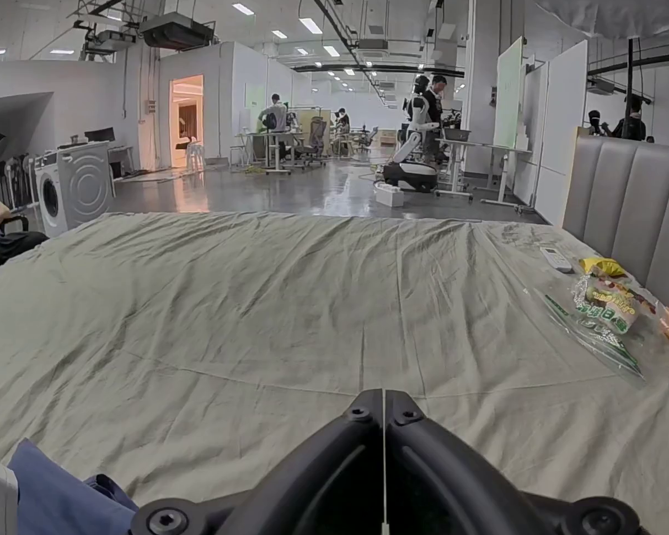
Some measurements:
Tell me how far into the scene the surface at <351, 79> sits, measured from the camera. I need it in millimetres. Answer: 6477 millimetres.
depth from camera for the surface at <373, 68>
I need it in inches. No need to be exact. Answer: 247 inches.
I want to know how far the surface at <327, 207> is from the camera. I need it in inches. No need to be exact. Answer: 132 inches.
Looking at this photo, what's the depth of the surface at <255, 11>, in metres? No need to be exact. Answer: 5.77 metres.
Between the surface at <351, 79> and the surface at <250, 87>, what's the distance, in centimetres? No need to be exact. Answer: 243 centimetres.
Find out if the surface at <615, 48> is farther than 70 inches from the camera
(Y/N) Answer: Y.
